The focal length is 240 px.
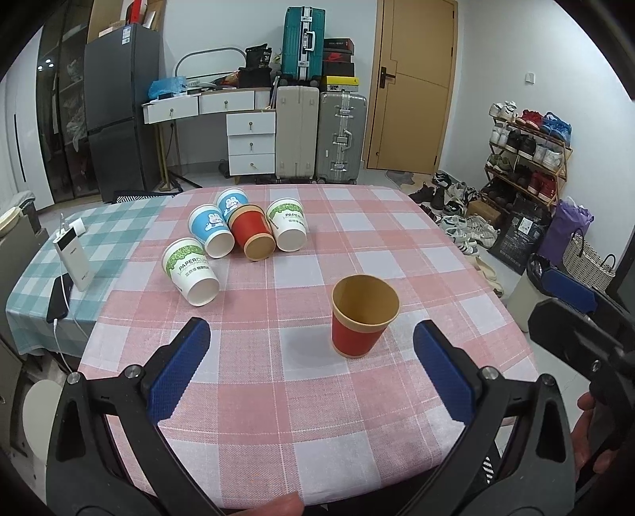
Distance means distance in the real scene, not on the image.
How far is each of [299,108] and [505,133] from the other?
1801mm

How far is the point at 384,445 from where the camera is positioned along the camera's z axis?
0.20m

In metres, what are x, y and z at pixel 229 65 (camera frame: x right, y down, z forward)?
(-0.720, -1.618, 1.631)

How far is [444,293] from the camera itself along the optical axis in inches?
15.79

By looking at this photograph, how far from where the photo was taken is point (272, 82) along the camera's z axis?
1.54 m

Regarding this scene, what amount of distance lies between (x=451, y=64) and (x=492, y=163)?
56.87 inches

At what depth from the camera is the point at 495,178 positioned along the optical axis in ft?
5.43

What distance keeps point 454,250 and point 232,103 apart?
5.720 feet

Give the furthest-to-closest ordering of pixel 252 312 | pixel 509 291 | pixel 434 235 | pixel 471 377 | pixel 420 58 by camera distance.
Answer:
pixel 420 58 → pixel 509 291 → pixel 434 235 → pixel 252 312 → pixel 471 377

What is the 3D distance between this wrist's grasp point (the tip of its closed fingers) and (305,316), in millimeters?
231

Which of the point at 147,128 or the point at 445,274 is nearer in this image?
the point at 445,274

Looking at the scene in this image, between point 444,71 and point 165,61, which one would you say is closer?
point 165,61

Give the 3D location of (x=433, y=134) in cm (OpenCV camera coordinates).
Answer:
(143.6, -133.6, 239.4)

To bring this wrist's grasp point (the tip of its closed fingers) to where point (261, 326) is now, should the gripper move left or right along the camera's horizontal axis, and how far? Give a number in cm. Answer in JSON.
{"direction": "left", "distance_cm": 7.1}

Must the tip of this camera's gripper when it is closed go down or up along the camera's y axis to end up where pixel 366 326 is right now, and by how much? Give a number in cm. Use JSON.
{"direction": "down", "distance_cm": 4.7}

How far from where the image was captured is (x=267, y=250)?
0.44 m

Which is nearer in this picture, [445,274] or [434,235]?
[445,274]

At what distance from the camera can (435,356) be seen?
0.09 m

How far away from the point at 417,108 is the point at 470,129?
2.208 ft

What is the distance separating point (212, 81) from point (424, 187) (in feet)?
7.18

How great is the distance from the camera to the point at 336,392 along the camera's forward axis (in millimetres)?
256

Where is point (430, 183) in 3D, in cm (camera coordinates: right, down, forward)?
(132.3, -71.1, 242.7)

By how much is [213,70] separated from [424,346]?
2417mm

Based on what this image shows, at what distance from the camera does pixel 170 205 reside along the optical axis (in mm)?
617

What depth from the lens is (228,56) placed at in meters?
1.58

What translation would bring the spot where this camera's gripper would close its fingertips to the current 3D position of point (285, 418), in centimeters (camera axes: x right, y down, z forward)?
(-2.9, 15.8, 9.6)

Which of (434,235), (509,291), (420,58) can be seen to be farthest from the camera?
(420,58)
